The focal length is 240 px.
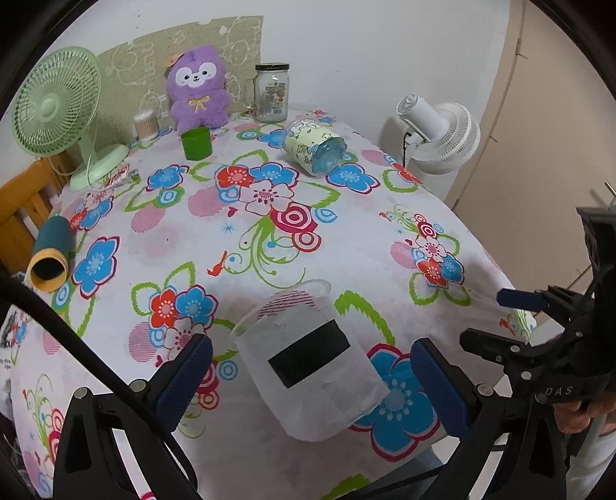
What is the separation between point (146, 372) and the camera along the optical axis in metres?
0.146

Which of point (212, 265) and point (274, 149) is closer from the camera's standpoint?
point (212, 265)

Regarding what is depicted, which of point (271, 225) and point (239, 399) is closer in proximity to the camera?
point (239, 399)

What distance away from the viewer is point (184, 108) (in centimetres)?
36.0

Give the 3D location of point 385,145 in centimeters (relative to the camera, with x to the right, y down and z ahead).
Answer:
(28.8, -47.3, 79.1)

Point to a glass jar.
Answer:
[272,92]

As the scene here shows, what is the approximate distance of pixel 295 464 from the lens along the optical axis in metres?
0.121

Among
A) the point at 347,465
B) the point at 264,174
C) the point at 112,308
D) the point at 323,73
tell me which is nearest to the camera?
the point at 347,465

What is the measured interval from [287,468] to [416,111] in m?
0.783

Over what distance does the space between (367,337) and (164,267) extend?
0.666 feet

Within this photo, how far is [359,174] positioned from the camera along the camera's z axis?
1.084ft

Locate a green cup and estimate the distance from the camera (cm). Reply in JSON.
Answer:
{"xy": [197, 143], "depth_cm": 31.1}

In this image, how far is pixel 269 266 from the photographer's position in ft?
0.716

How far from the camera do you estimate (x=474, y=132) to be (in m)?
0.492

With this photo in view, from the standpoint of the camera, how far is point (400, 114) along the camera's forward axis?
1.844 ft

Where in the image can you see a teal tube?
[50,254]

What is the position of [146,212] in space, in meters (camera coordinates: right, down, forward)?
(-0.217, -0.074, 0.253)

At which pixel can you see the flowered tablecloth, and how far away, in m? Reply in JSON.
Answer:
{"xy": [270, 231], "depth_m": 0.245}

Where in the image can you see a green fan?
[58, 112]

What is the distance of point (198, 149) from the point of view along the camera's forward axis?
0.320 meters

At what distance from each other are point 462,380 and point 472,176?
1291 mm

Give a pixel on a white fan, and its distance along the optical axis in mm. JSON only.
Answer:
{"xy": [439, 135], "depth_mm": 573}

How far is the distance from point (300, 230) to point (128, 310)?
0.196 m
